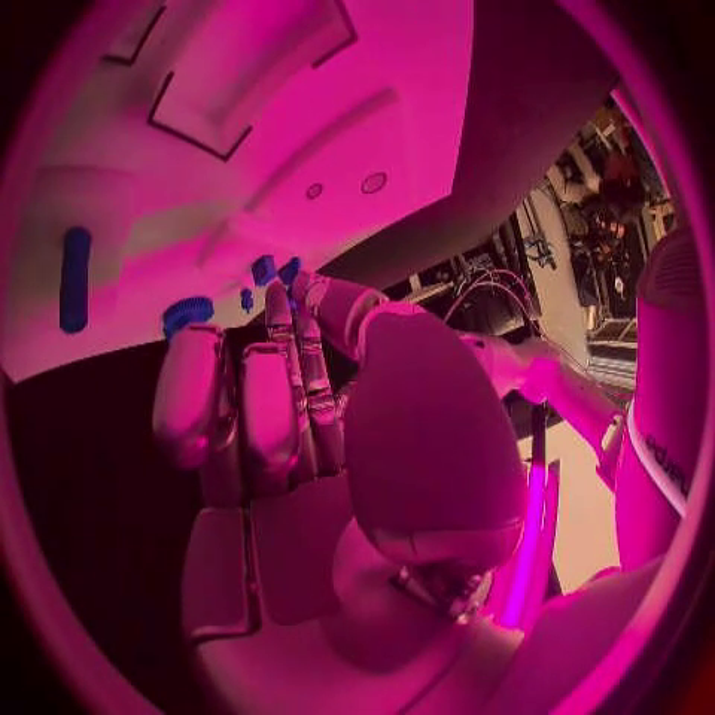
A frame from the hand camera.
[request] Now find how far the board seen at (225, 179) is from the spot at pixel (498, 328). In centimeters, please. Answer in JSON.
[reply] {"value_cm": 148.7}
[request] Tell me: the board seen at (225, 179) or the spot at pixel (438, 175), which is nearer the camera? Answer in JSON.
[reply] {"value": "board seen at (225, 179)"}
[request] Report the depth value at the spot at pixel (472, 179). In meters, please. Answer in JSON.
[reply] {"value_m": 0.182}
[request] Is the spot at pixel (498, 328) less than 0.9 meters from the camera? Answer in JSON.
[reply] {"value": false}
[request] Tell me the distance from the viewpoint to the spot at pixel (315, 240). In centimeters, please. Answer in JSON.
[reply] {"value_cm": 19.4}
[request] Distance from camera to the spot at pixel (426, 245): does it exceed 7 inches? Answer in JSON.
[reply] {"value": true}
